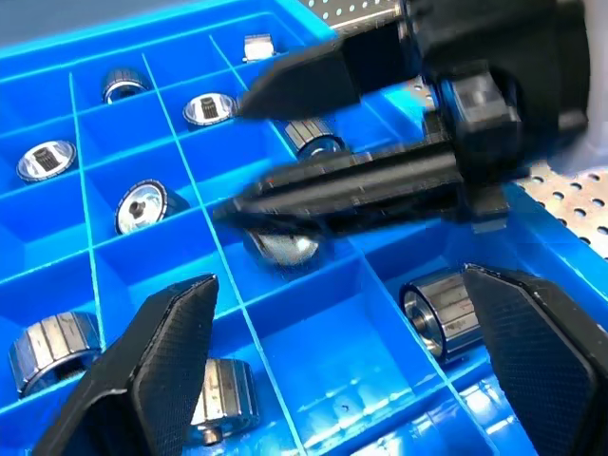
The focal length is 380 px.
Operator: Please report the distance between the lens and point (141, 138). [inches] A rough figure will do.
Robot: Maybe 10in.
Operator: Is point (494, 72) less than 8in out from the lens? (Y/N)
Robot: Y.
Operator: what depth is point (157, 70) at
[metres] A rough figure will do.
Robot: Approximately 0.26m.
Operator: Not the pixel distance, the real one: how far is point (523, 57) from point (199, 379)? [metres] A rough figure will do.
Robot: Around 0.11m, point to point.
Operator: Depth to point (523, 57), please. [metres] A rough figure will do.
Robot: Close to 0.09m.
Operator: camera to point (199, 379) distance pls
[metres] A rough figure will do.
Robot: Its depth is about 0.09m.
